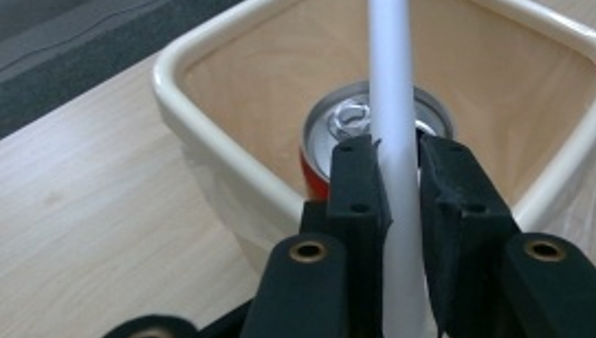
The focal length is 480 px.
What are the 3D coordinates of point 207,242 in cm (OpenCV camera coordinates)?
(-5.7, 4.8, 32.4)

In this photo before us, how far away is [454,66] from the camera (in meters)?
0.26

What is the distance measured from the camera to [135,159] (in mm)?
374

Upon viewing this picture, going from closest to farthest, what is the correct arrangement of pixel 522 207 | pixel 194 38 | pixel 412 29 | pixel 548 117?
pixel 522 207, pixel 194 38, pixel 548 117, pixel 412 29

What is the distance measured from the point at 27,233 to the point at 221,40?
21.5 centimetres

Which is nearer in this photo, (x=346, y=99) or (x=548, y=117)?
(x=346, y=99)

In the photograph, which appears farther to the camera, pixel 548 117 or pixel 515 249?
pixel 548 117

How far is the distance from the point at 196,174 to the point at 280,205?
61 millimetres

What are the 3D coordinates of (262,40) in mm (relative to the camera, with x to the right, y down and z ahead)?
(-17, -64, 240)

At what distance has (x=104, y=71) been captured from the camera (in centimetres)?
143.8

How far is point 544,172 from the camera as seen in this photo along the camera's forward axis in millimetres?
156

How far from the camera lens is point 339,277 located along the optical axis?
0.215 feet

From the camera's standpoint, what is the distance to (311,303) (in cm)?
6.1

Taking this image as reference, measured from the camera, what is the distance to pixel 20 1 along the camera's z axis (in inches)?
66.97

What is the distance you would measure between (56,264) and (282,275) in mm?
304

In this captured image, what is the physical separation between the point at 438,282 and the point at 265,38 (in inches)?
7.22

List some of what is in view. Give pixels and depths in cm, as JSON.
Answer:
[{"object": "white stick", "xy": [394, 91], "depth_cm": 11.4}]

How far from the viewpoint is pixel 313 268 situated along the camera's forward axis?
0.07 meters
